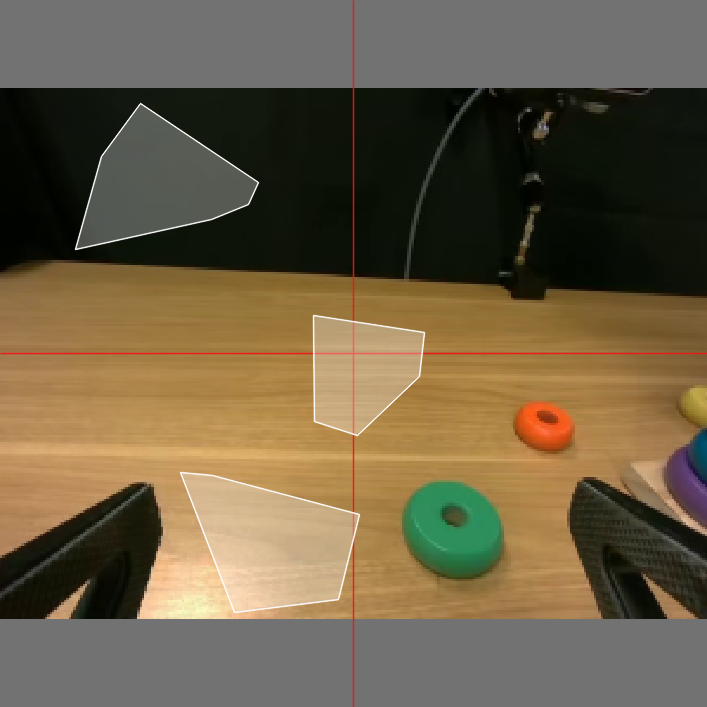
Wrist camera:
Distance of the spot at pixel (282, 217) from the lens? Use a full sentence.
From the viewpoint of this photo, the spot at pixel (282, 217) is 668mm away.
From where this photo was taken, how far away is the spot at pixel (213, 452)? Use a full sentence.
The distance between the lens and the spot at pixel (213, 452) is 303mm.
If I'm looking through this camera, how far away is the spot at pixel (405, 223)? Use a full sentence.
The spot at pixel (405, 223) appears at a camera distance of 680mm.
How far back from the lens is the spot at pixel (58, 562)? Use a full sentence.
Measured from the camera, the spot at pixel (58, 562) is 60mm away.
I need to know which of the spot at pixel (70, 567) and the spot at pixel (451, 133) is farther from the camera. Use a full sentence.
Between the spot at pixel (451, 133) and the spot at pixel (70, 567), the one that lies farther from the camera is the spot at pixel (451, 133).
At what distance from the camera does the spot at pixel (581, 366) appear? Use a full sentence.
The camera's distance to the spot at pixel (581, 366) comes out to 444mm.
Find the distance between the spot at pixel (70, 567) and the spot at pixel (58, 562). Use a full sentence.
The spot at pixel (70, 567) and the spot at pixel (58, 562) sit about 2mm from each other.
